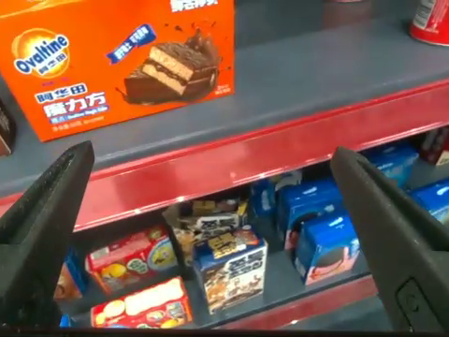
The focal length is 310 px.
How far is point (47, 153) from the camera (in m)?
0.249
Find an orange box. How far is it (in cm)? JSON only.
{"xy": [106, 62], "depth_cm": 22.6}
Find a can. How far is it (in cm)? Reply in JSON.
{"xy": [448, 22], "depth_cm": 27.2}
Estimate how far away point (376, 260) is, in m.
0.096
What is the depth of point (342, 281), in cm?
56.9
